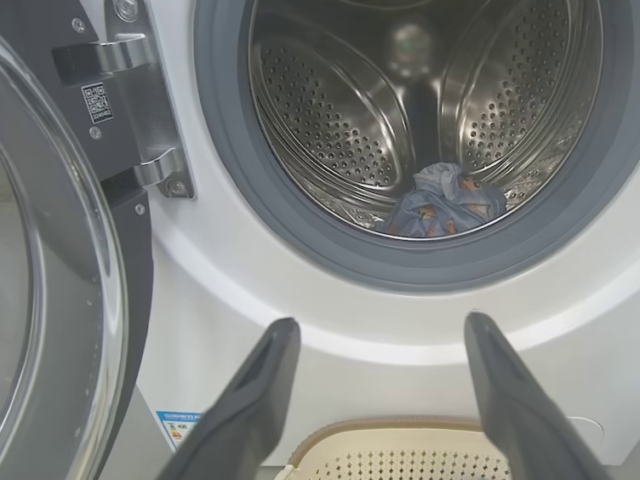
* **nearer the camera, pixel <113, 392> or pixel <195, 61>:** pixel <113, 392>
* **relative depth pixel <172, 363> wrt pixel <599, 64>:** 14.7 cm
* **straight-line distance pixel <393, 302> to pixel <598, 318>:** 18.7 cm
* **range to pixel <514, 139>:** 60.7 cm
* **pixel <393, 302> z distance from camera:** 38.4 cm
* **pixel <598, 318> distance to camera:** 33.9 cm
* **dist pixel <514, 139> to pixel <195, 61>:** 49.1 cm
